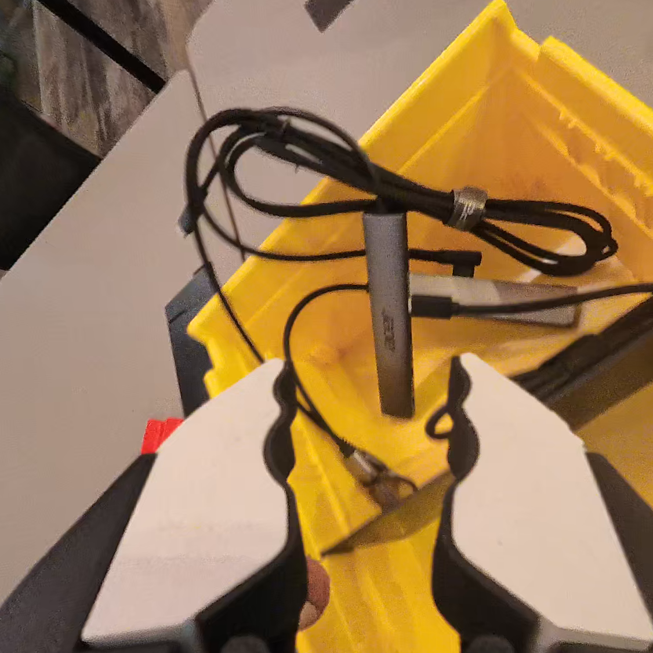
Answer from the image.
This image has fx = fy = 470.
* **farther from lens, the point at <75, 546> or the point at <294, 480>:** the point at <294, 480>
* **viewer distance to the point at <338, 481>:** 0.251 m
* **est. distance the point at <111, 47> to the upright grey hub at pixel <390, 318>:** 1.706 m
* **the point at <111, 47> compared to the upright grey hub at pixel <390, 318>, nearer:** the upright grey hub at pixel <390, 318>
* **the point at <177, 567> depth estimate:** 0.067 m
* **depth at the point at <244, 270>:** 0.260 m
